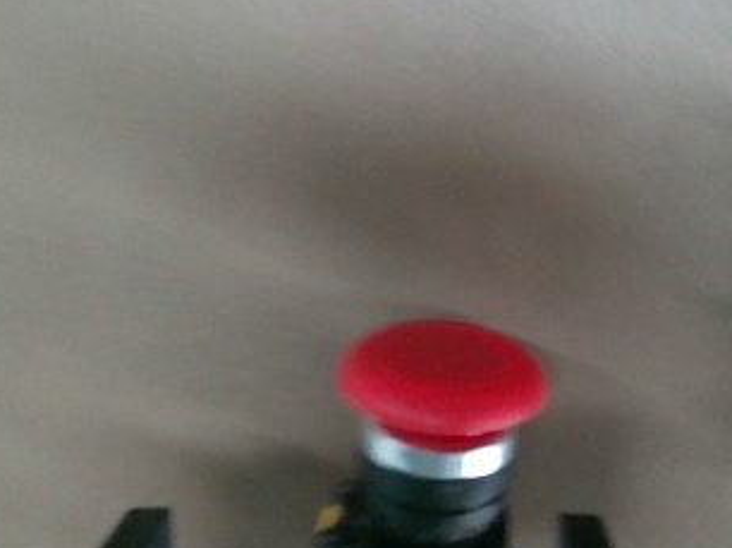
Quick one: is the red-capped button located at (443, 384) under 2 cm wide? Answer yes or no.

No.

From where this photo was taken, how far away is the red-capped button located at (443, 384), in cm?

16.9

